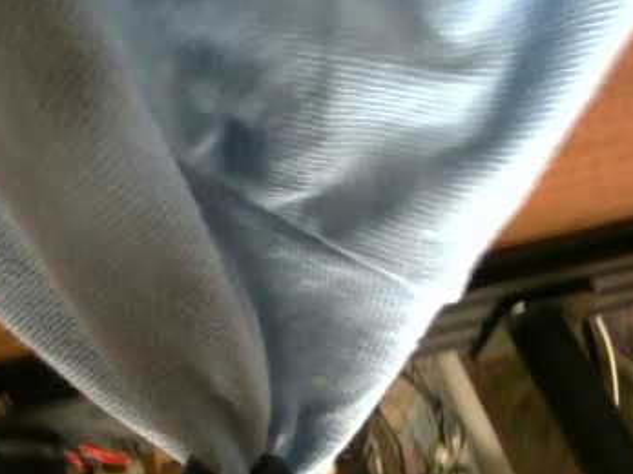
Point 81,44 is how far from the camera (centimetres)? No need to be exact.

12 cm.

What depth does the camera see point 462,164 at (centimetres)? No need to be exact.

17 cm.

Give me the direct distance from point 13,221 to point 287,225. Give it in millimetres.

72 mm.

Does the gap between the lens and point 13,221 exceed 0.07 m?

Yes.

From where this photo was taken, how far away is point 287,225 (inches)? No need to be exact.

7 in.

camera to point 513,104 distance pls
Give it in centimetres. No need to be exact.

17 cm.

